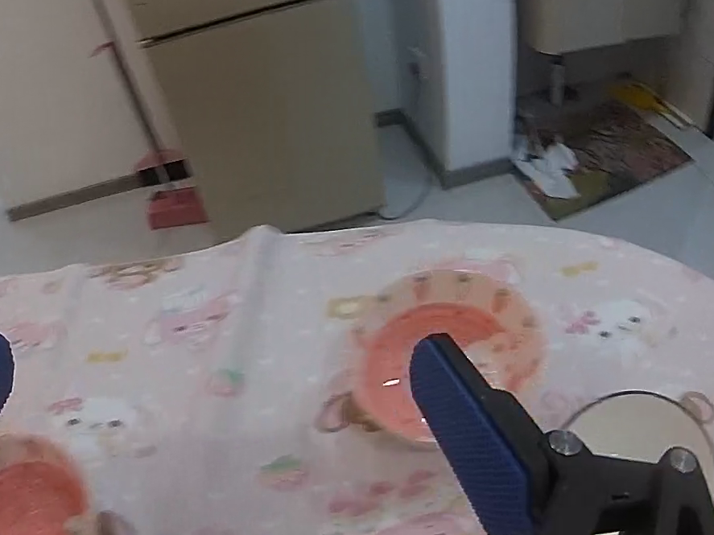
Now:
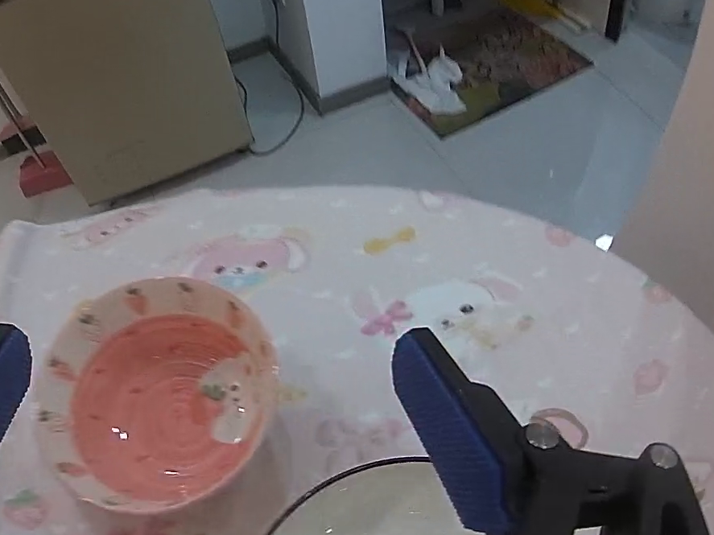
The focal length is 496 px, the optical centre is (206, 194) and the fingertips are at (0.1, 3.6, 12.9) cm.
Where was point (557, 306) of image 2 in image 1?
[692, 322]
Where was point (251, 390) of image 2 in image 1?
[502, 363]
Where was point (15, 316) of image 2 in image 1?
[268, 305]
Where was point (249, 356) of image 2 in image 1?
[504, 336]
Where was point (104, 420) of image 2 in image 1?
[381, 387]
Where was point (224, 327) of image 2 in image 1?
[485, 313]
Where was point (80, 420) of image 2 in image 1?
[369, 383]
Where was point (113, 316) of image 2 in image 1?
[400, 299]
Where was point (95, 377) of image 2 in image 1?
[377, 351]
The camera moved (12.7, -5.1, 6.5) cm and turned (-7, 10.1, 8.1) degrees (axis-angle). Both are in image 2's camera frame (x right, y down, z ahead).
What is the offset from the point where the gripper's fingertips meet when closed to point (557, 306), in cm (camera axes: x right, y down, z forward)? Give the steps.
Match in image 1: (692, 322)
Lens distortion: large, but it has little effect on this depth
Corrected for the turn = (692, 322) rotated by (7, -10.1, -8.1) degrees = (546, 193)
Disparity in y = 193 - 306 = -113 px
Pixels from centre = 193 - 194 = -1 px
Depth = (focal length * move down - pixels from centre * move ahead) / disparity = (496 * (-5.1) - (-1) * 6.5) / (-113) = (-2529.6 - (-6.5)) / (-113) = -2523.1 / (-113) = 22.3 cm
Right of the camera: about 19.8 cm
Down from the camera: about 6.3 cm
Offset = (right, down, depth) - fingertips = (19.8, 6.3, 22.3) - (0.1, 3.6, 12.9) = (19.7, 2.7, 9.4) cm
If I closed now, would that point be between the fingertips? no
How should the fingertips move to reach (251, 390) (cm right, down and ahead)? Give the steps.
Match in image 1: (502, 363)
Lens distortion: too large to triangulate
Depth: about 24.1 cm
Right of the camera: about 2.3 cm
Down from the camera: about 10.1 cm
Offset = (right, down, depth) - fingertips = (2.3, 10.1, 24.1) - (0.1, 3.6, 12.9) = (2.2, 6.5, 11.2) cm
If I closed now, would that point be between the fingertips? no
